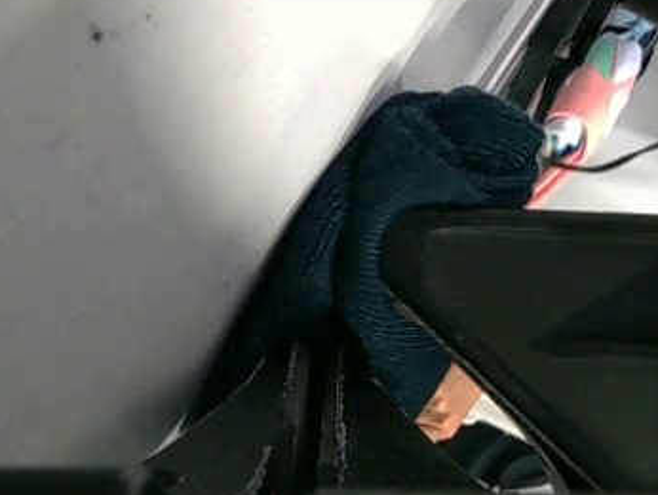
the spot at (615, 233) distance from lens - 12.6 cm.
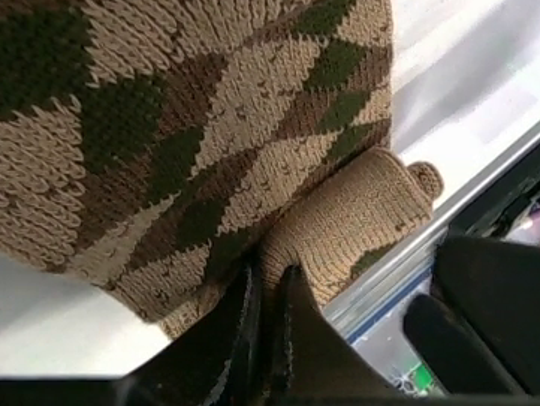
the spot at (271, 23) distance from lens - 8.8 cm.
